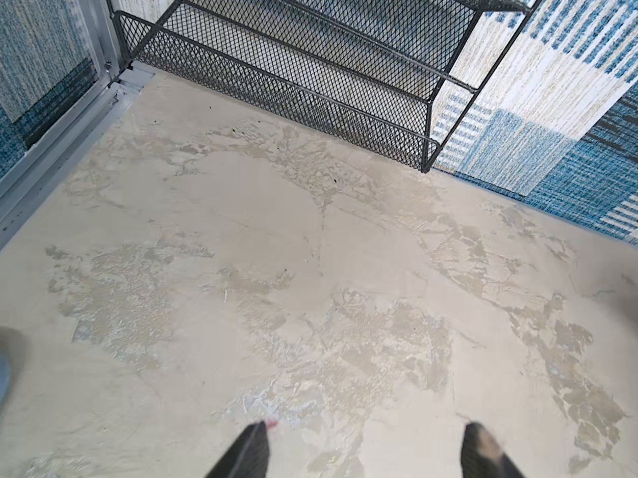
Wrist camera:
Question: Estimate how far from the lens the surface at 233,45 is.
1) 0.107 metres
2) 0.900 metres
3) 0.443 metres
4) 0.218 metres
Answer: 3

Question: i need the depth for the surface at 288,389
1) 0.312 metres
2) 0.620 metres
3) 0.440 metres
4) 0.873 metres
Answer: 1

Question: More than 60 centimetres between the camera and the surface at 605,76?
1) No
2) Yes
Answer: 1

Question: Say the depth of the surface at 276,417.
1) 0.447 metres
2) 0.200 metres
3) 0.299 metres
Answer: 3

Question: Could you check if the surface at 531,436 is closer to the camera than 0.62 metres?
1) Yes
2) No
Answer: 1

